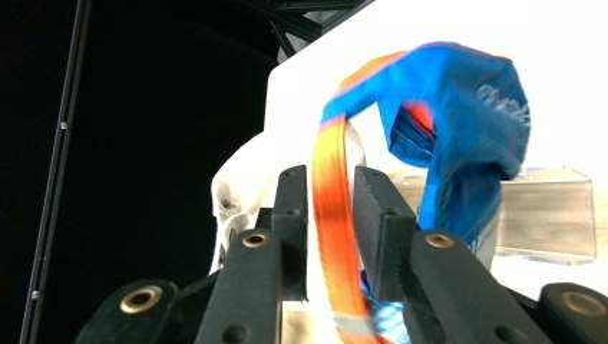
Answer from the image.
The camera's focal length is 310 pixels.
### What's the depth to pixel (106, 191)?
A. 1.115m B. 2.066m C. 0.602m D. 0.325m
A

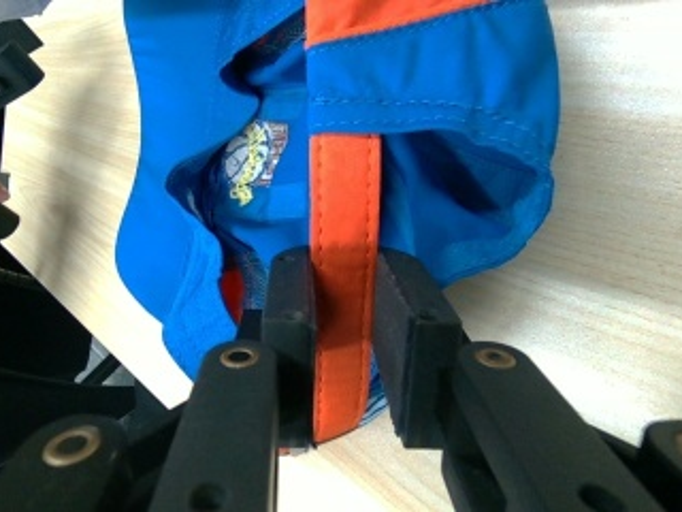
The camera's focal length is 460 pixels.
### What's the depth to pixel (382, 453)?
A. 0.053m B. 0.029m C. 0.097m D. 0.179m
D

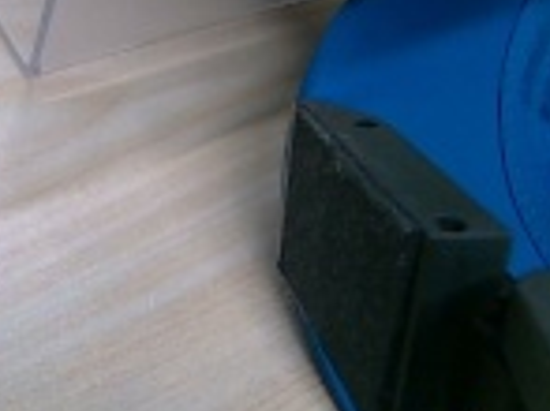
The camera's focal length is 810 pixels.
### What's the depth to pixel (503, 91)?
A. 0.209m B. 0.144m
A

